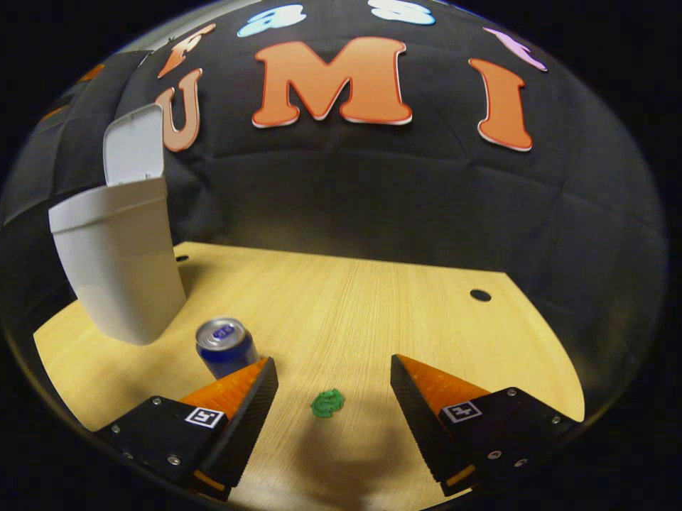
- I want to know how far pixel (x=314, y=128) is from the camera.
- 42.1 centimetres
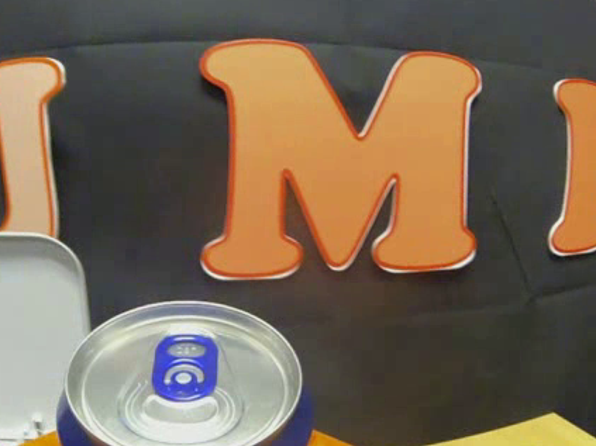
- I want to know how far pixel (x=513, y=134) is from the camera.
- 60.2 centimetres
